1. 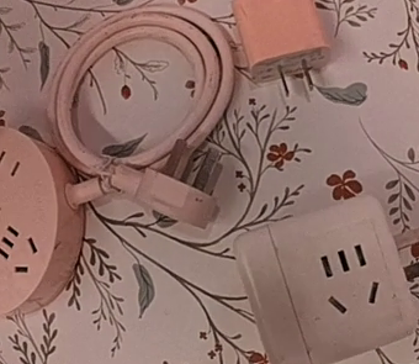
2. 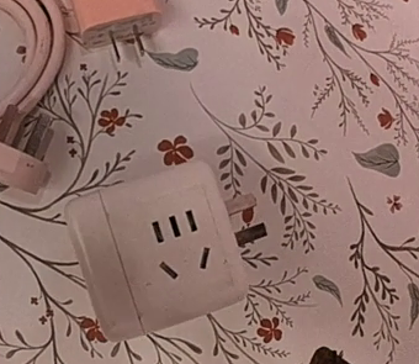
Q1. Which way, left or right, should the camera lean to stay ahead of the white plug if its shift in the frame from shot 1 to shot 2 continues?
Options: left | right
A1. left

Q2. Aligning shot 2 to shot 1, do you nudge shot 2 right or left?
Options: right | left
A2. right

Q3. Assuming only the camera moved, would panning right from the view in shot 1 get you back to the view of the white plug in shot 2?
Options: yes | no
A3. yes

